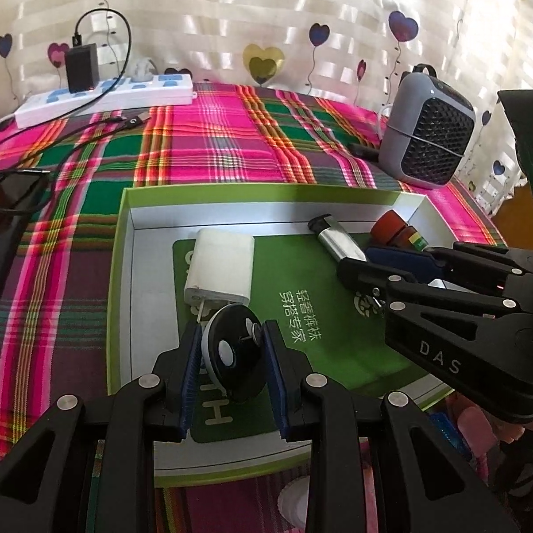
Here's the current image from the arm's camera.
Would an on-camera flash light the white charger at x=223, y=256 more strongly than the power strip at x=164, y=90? yes
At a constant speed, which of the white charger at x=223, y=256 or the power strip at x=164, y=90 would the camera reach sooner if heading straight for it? the white charger
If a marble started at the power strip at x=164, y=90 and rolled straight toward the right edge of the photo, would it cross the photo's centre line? yes
